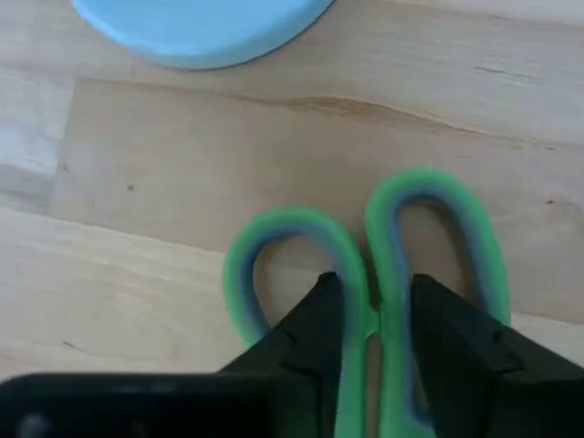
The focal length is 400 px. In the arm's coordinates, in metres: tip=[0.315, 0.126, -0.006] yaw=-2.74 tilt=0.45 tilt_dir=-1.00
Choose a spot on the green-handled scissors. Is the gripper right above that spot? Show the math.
Green-handled scissors: at (358, 265)
Going straight down, the gripper lands at: (366, 291)
Gap right in the image ~ -0.002 m
Gap up in the image ~ 0.007 m
Image right, in the arm's axes = (cos(yaw), sin(yaw)) = (cos(-2.74), sin(-2.74)) = (-0.920, -0.391)
Image up, in the arm's axes = (-sin(yaw), cos(yaw)) = (0.391, -0.920)
Move = gap right * image right + gap up * image up = -0.002 * (-0.920, -0.391) + 0.007 * (0.391, -0.920) = (0.005, -0.006) m
New position = tip + move = (0.315, 0.126) + (0.005, -0.006) = (0.320, 0.120) m
Distance to move = sqrt(0.005**2 + (-0.006)**2) = 0.008 m
Lined up (within 0.02 m)? 0.008 < 0.02, so yes
